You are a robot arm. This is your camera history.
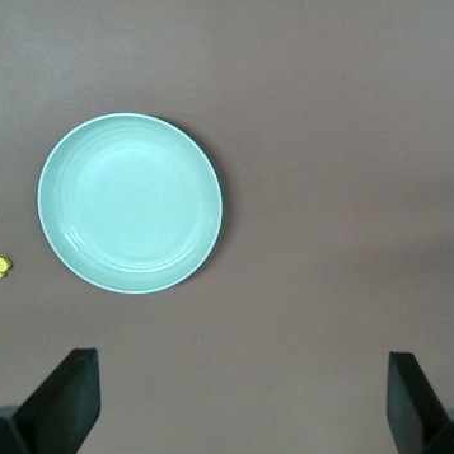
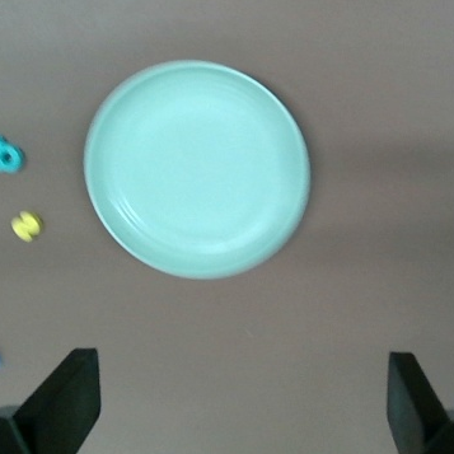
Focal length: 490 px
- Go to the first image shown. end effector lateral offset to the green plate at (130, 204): 153 millimetres left.
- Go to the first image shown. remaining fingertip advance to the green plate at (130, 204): 387 millimetres.
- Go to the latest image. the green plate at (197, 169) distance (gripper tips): 314 millimetres.
